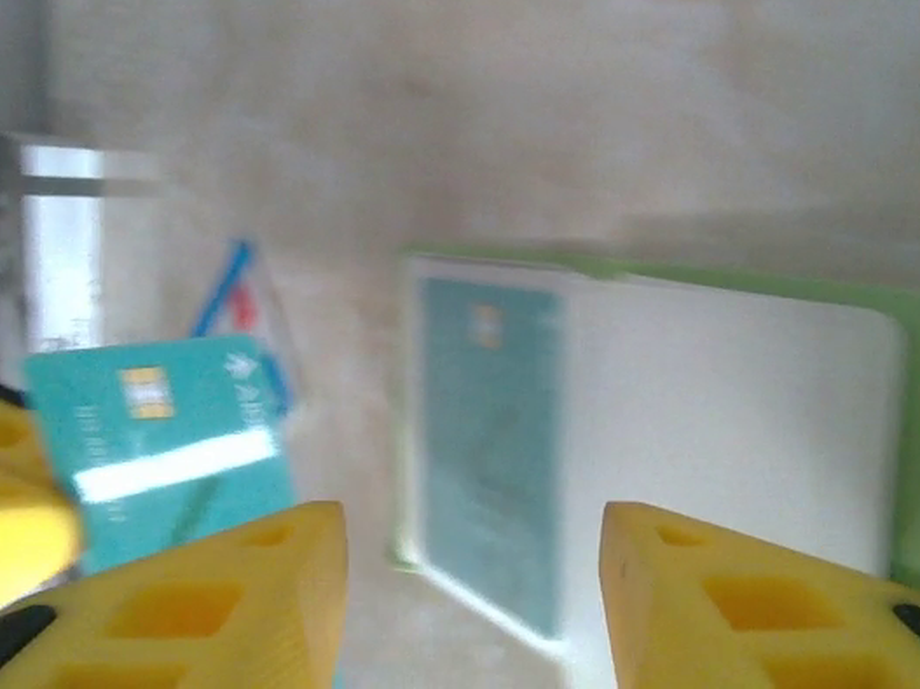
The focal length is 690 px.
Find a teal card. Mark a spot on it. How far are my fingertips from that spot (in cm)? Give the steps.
Where the fingertips would meet: at (476, 537), depth ≈ 9.3 cm
Teal card: at (159, 431), depth ≈ 13.5 cm
Ahead = object depth − fingertip depth = 13.5 − 9.3 = 4.2 cm
Right of the fingertips ≈ -6.2 cm
Down from the fingertips ≈ -0.5 cm
Distance = √(ahead² + right² + down²) = √(4.2² + (-6.2)² + (-0.5)²) = 7.5 cm
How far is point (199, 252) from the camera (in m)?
0.340
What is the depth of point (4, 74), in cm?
58.1
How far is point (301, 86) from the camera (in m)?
0.257
